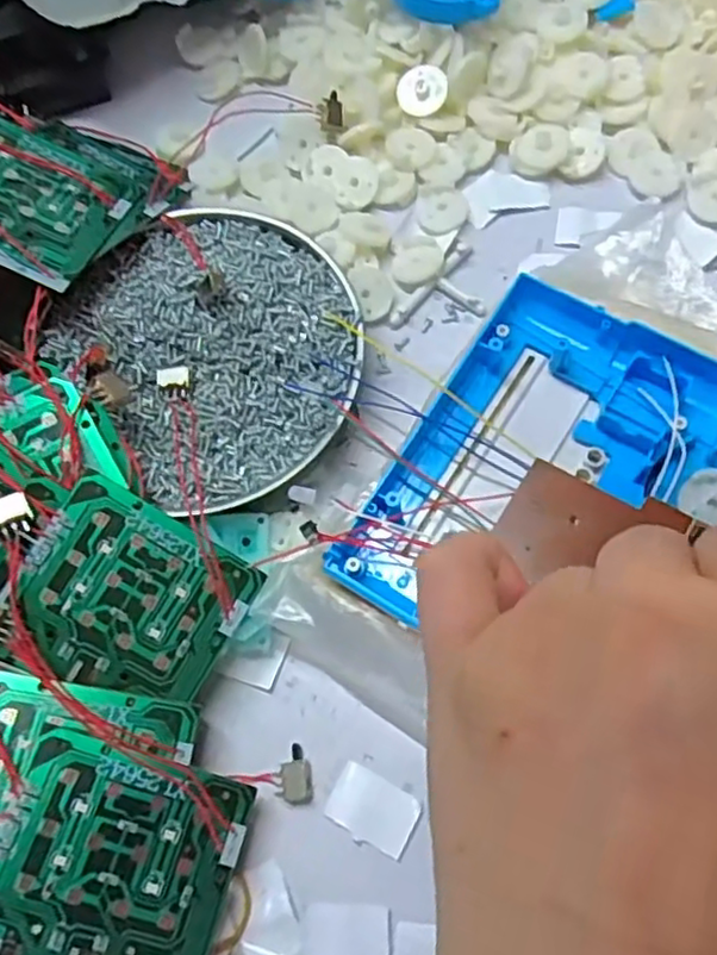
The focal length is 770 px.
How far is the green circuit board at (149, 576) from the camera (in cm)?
26.0
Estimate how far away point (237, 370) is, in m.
0.296
